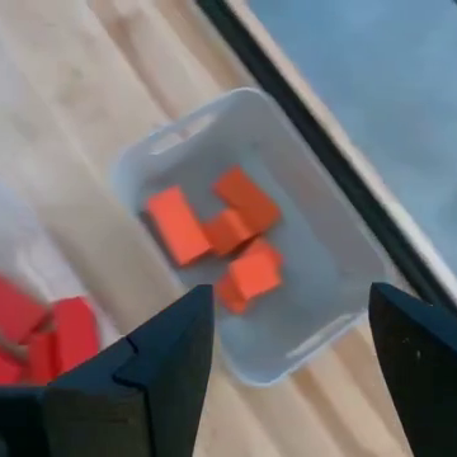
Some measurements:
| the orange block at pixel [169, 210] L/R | Left. |
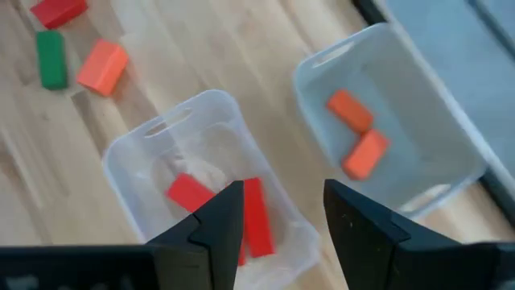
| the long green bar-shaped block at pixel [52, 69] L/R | Left. |
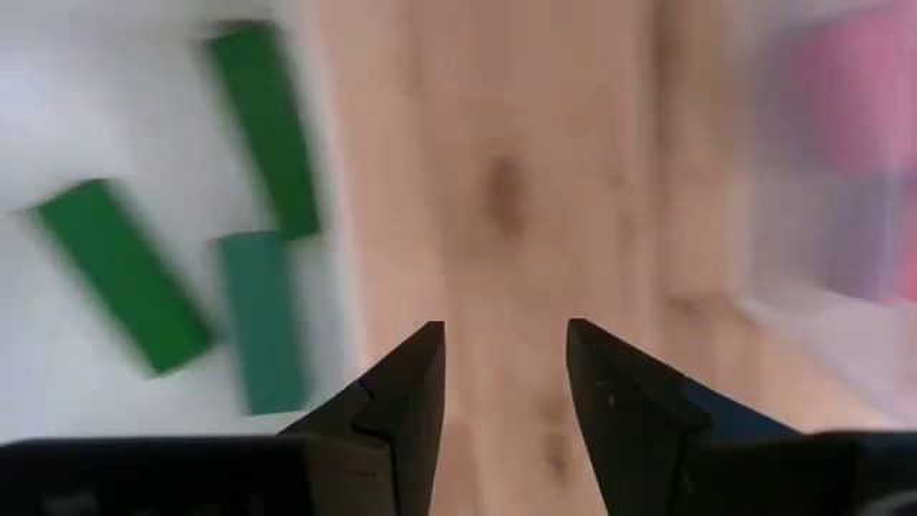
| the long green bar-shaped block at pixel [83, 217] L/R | Left. |
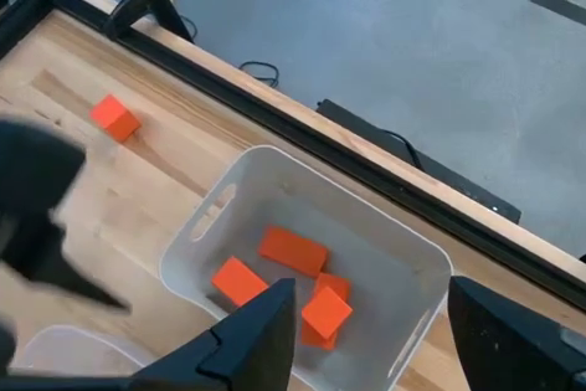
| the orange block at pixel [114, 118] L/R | Left. |
